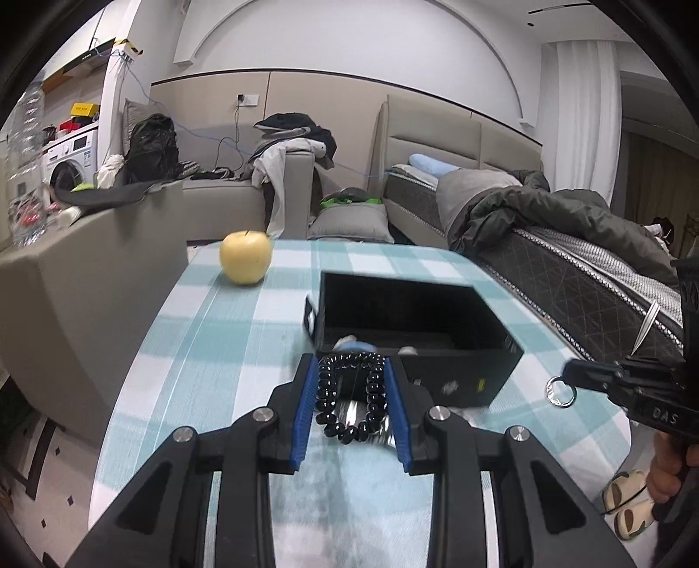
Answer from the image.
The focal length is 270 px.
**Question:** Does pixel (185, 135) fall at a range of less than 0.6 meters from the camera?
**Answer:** no

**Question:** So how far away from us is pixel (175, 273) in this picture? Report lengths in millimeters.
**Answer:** 406 millimeters

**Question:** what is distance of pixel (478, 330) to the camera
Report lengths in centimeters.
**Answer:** 25.8 centimeters

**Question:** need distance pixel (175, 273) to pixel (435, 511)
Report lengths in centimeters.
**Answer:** 49.6 centimeters

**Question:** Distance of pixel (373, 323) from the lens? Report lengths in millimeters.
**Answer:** 300 millimeters

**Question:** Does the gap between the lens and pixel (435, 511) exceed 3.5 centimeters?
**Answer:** yes

